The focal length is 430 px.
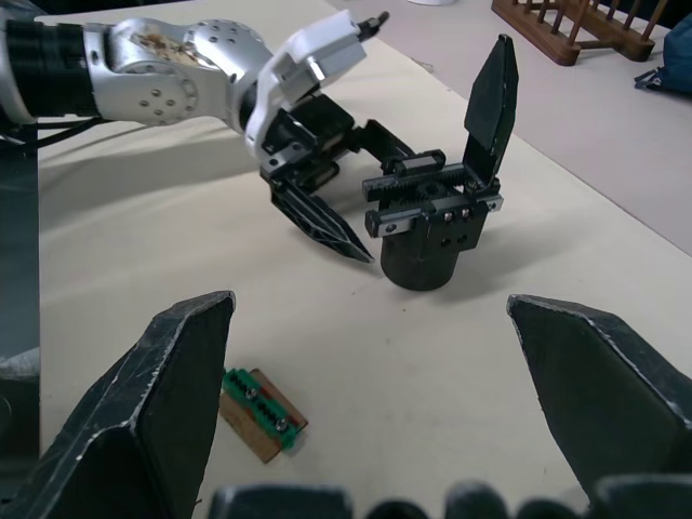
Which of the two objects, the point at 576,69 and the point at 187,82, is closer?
the point at 187,82

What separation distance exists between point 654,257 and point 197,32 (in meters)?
0.341

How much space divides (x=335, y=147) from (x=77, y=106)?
0.173 meters

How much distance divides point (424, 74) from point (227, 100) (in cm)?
27.0

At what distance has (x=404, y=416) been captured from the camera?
0.671ft

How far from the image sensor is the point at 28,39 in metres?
0.249

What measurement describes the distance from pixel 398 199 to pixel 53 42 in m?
0.232

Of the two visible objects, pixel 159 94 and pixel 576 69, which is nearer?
pixel 159 94

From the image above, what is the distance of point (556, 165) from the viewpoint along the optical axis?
0.362 metres

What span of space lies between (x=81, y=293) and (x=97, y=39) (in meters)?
0.158

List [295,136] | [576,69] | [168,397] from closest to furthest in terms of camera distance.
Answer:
[168,397]
[295,136]
[576,69]

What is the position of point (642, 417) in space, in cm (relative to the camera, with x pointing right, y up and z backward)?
(4.3, -2.4, -6.3)

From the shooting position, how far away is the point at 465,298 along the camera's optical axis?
0.256 m

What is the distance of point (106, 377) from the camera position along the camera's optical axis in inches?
2.52

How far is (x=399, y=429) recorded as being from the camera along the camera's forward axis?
20.0 centimetres

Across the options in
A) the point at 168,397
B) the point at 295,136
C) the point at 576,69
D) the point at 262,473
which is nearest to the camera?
the point at 168,397

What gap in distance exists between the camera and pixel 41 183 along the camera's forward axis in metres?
0.321

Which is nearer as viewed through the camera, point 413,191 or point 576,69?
point 413,191

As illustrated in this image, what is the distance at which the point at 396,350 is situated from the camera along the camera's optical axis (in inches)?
9.06

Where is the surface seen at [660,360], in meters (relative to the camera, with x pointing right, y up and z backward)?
(0.048, -0.016, -0.066)

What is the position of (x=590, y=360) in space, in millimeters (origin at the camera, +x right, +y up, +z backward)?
(41, -18, -73)

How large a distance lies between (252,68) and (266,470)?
235mm

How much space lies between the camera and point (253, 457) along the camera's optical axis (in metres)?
0.189
